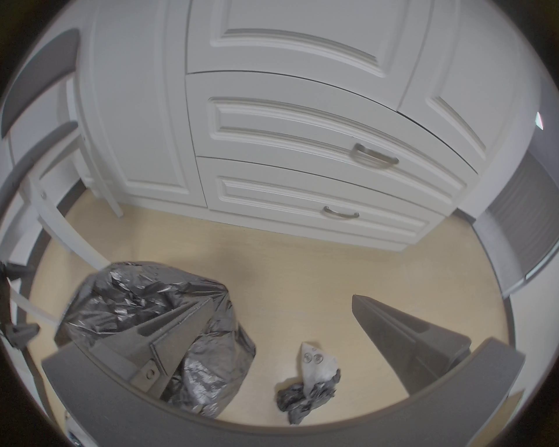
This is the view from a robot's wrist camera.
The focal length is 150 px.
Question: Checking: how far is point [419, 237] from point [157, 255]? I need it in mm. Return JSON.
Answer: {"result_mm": 956}

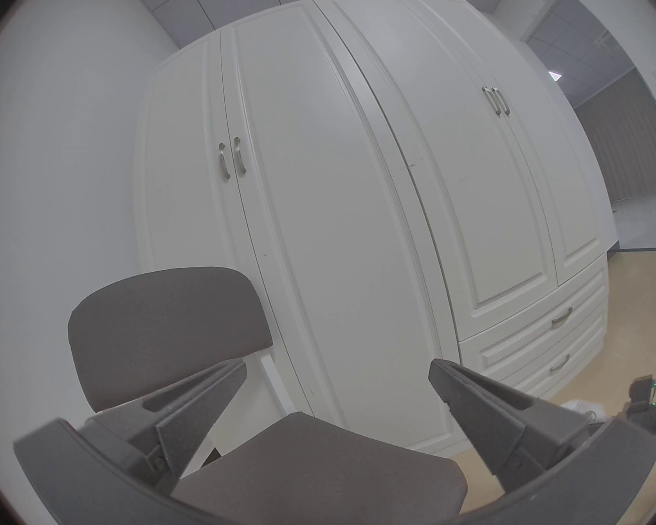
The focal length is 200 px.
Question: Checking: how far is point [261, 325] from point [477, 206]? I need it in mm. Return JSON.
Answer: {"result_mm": 577}

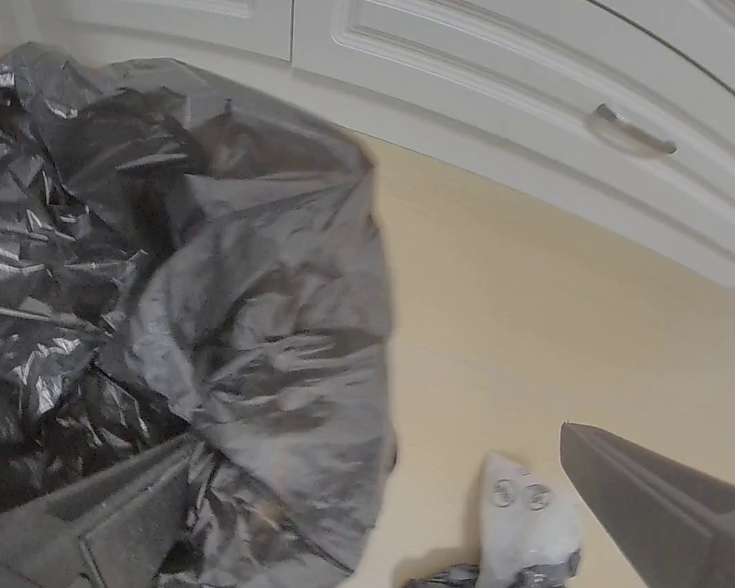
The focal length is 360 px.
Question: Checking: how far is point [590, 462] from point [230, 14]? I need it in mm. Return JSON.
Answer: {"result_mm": 492}

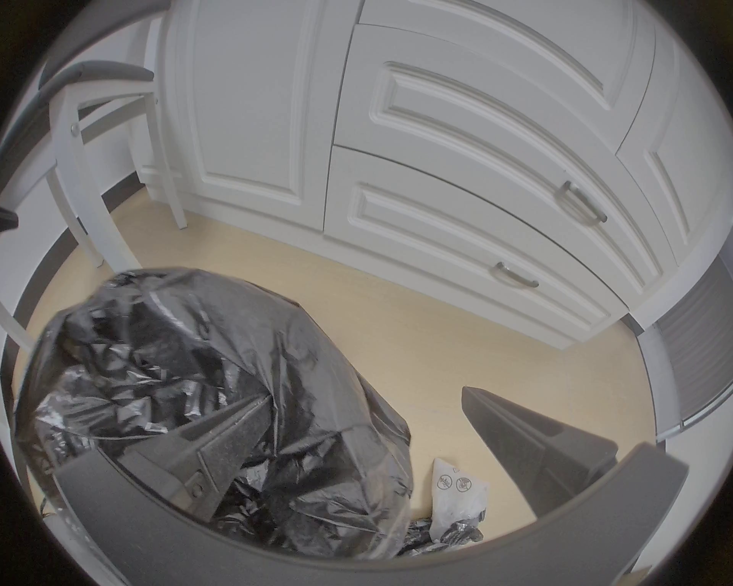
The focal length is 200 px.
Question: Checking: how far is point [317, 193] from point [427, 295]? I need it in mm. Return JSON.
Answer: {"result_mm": 336}

